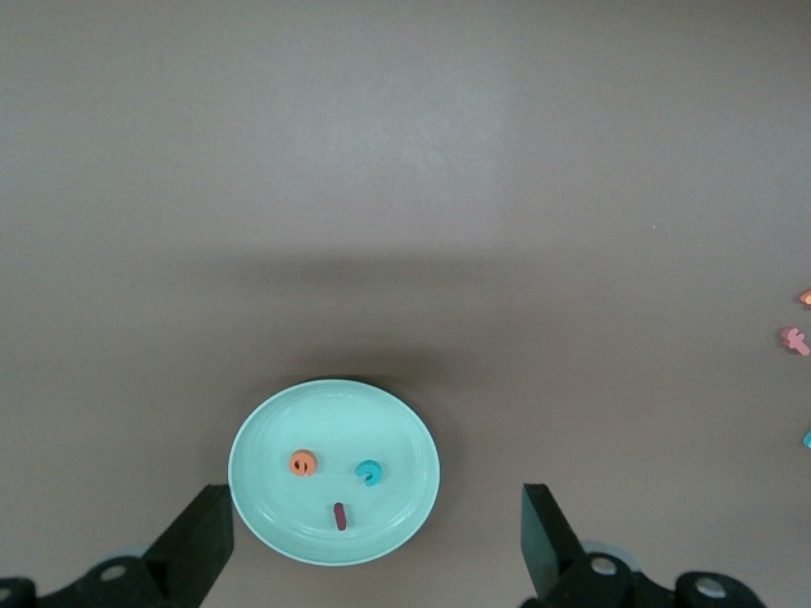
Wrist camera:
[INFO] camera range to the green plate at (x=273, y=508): 19 inches
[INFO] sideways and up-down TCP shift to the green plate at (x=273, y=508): Left by 5 inches, down by 6 inches
